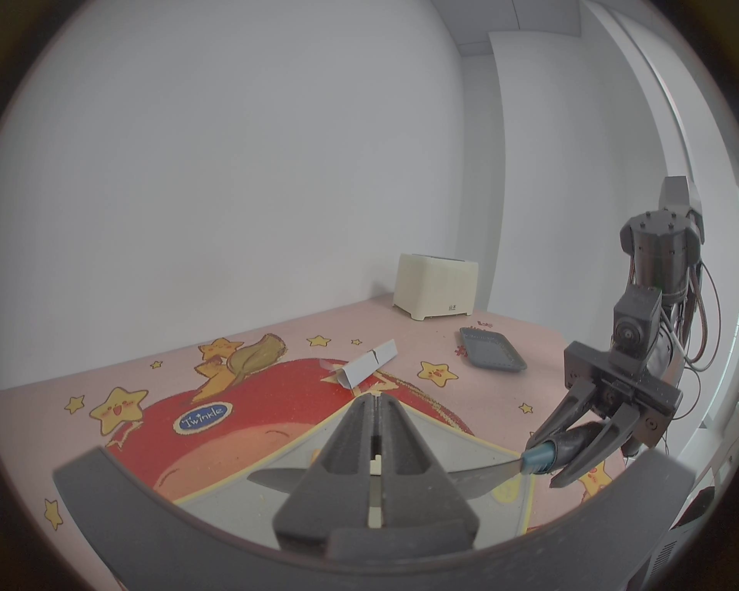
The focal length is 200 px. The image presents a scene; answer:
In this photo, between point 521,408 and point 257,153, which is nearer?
point 521,408

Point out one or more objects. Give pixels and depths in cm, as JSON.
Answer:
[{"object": "dark flat tray", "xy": [492, 360], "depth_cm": 31.5}, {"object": "cream toaster", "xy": [434, 286], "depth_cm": 48.7}]

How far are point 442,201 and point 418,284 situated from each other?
0.703 metres

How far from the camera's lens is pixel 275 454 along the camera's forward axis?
13.0 centimetres

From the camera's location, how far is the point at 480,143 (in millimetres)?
1102

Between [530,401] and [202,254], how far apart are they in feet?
1.723

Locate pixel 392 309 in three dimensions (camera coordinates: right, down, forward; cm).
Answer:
(5.6, 4.1, 57.1)

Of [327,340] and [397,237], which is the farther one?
[397,237]

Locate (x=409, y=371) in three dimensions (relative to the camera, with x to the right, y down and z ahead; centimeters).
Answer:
(5.4, 11.2, 28.3)

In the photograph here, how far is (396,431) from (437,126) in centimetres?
118.6

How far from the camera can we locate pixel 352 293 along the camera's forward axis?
0.573 metres

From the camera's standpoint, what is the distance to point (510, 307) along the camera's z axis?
1.161 metres

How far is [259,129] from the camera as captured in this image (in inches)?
10.49

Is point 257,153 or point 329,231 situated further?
point 329,231

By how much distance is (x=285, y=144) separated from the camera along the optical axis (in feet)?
1.035

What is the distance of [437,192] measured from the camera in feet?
2.932

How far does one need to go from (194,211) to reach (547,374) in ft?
2.083

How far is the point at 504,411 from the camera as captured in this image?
0.200 meters
